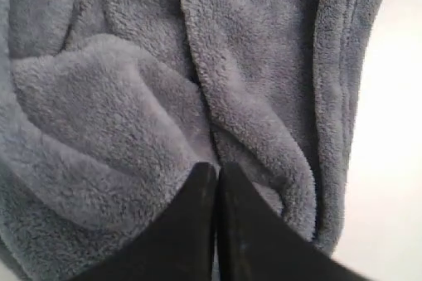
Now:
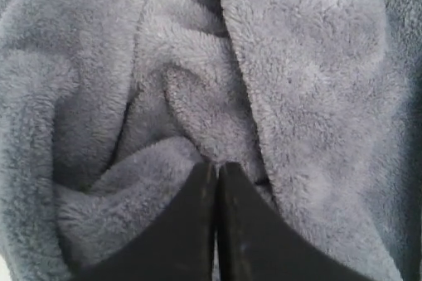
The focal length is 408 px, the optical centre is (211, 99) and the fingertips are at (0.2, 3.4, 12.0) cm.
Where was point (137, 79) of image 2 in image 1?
out of view
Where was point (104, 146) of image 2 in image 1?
[51, 41]
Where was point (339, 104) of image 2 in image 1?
[246, 3]
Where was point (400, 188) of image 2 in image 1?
[298, 96]
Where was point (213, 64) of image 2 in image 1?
out of view
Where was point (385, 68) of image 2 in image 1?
out of view
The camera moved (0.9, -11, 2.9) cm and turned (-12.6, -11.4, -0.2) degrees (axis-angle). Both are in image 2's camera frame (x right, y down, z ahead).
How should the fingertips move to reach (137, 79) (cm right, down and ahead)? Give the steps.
In image 1: out of view, so can't triangulate
Depth by eye ≈ 22.1 cm
Right of the camera = (x - centre x) · depth / focal length = (137 - 211) · 22.1 / 408 = -4.0 cm
Down from the camera = (y - centre y) · depth / focal length = (79 - 99) · 22.1 / 408 = -1.1 cm
From the fingertips = (right, down, depth) - fingertips = (-4.0, -1.1, 22.1) - (0.2, 3.4, 12.0) = (-4.2, -4.5, 10.1) cm
Between the fingers? no
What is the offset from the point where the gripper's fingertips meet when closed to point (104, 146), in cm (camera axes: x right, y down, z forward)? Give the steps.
In image 1: (51, 41)
Lens distortion: small
With the camera's turn undone = (51, 41) rotated by (12.6, 11.4, 0.2) degrees = (133, -50)
Disparity in y = -50 - 146 = -196 px
Pixels from centre = -50 - 99 = -149 px
Depth = (focal length · move down - pixels from centre · move ahead) / disparity = (408 · (-11) - (-149) · 2.9) / (-196) = (-4488 - (-432.1)) / (-196) = -4055.9 / (-196) = 20.7 cm
Right of the camera = (x - centre x) · depth / focal length = (104 - 211) · 20.7 / 408 = -5.4 cm
Down from the camera = (y - centre y) · depth / focal length = (146 - 99) · 20.7 / 408 = 2.4 cm
From the fingertips = (right, down, depth) - fingertips = (-5.4, 2.4, 20.7) - (0.2, 3.4, 12.0) = (-5.6, -1.0, 8.7) cm
Between the fingers? no
